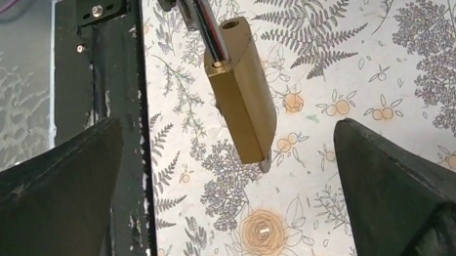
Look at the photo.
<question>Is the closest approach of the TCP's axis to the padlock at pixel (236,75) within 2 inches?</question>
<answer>Yes</answer>
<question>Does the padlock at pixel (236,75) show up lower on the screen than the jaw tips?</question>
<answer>No.</answer>
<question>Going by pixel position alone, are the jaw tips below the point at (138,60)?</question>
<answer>Yes.</answer>
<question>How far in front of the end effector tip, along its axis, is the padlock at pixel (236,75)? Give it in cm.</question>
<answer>Close to 0.8 centimeters.</answer>
